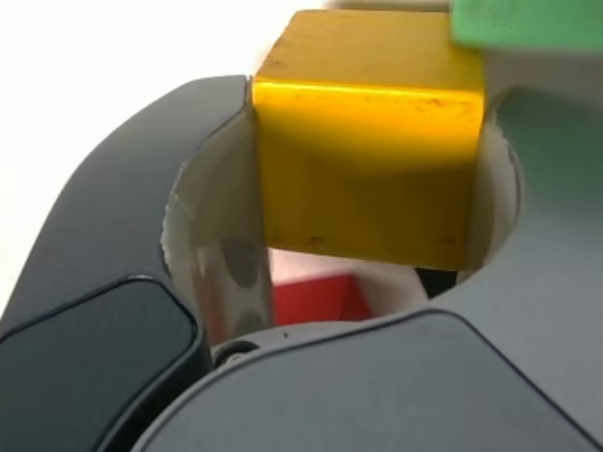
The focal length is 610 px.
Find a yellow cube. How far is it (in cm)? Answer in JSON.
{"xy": [366, 98], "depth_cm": 10.4}
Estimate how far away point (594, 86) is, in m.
0.15
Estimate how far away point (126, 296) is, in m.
0.07
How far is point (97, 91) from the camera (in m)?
0.19
